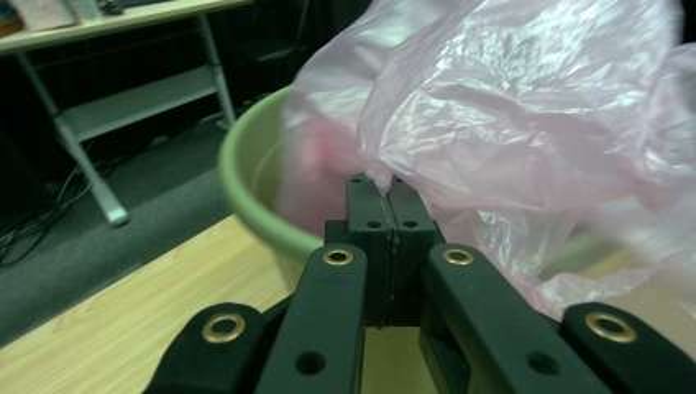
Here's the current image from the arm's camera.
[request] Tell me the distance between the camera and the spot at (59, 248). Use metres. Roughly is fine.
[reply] 1.37
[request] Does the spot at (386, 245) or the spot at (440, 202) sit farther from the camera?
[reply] spot at (440, 202)
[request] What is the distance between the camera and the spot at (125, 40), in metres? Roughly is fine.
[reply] 1.62
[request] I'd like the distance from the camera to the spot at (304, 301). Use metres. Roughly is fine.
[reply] 0.06
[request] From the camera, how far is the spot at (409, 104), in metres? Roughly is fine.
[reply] 0.13
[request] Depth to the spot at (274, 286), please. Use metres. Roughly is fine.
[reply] 0.36
